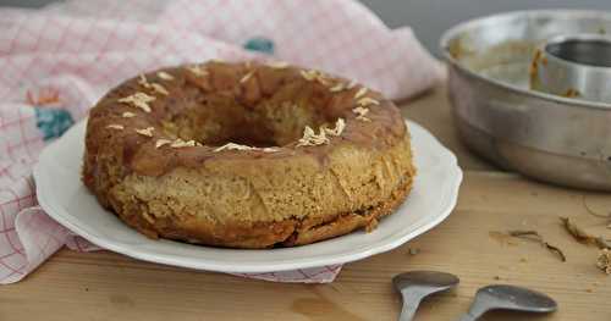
Please report the distance between the lens and the golden brown cake.
Answer:
Approximately 81.9 centimeters.
In the actual world, the spot at (x=502, y=133) is how far from the golden brown cake @ (x=247, y=154)?
Answer:
Approximately 27.0 centimeters.
Report the depth value at the white ceramic plate.
Answer:
Approximately 80.0 centimeters.
Determine whether the spot at (x=247, y=175) is positioned farther from the camera than the spot at (x=502, y=133). Answer yes or no.
Answer:
No.
The spot at (x=508, y=238) — depth?
Answer:
Approximately 90.3 centimeters.
What's the depth to the spot at (x=464, y=50)?
Answer:
Approximately 116.2 centimeters.
Determine the distance from the white ceramic plate @ (x=236, y=260) to the spot at (x=247, y=175).
Answer:
Approximately 5.7 centimeters.
